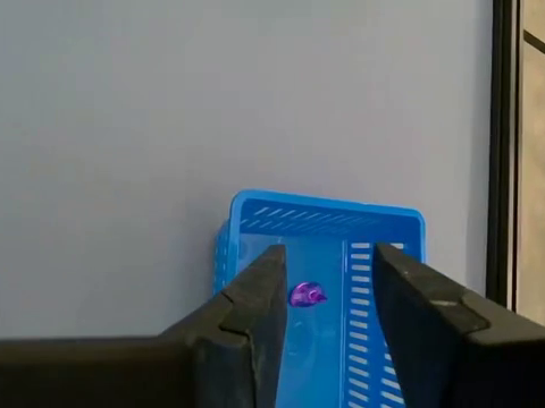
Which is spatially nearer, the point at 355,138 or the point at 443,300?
the point at 443,300

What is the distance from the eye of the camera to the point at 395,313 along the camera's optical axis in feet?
0.281

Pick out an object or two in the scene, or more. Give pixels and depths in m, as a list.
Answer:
- blue tray (323, 215): 0.197 m

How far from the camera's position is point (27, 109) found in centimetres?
18.1

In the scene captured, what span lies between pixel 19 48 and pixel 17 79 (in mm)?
16

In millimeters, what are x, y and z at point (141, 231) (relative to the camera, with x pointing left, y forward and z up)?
(69, 198, -15)

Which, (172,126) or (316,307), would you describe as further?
(316,307)

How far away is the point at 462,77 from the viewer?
1.106ft

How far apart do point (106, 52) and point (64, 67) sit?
22 millimetres

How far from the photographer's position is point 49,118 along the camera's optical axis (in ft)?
0.606

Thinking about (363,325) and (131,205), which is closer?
(131,205)

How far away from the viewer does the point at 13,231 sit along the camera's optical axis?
0.569 ft

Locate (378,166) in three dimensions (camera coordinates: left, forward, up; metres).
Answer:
(-0.082, 0.277, 0.029)

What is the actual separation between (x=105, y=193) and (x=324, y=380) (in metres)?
0.172

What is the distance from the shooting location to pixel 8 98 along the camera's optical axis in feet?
0.585

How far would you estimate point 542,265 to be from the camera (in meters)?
1.560

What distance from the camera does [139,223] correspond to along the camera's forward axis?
19.8 centimetres

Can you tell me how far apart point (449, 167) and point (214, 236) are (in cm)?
22.0
